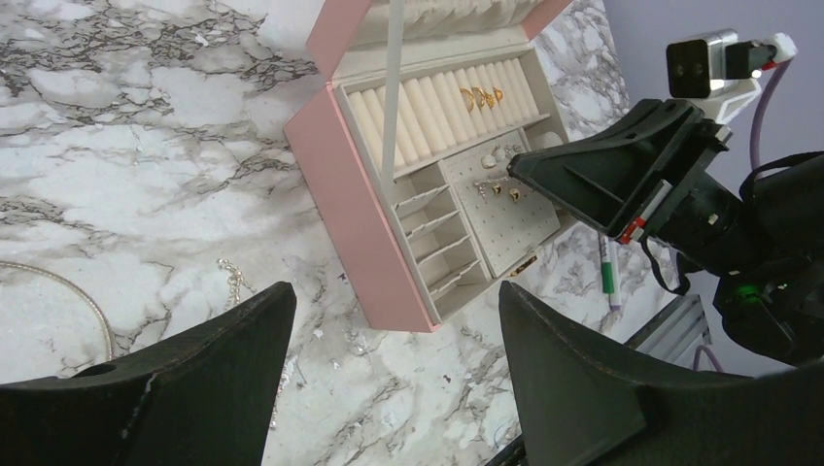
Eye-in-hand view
[request] How far does the arm still need to advance before the fingertips are even with the marble in inches? Roughly is fine. Number only.
[reply] 7
[request] Say whether the pink box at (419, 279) is less than 10 inches from the pincer tips. True or false?
[reply] True.
[request] I need to center on the marble. Shift left or right?
[reply] left
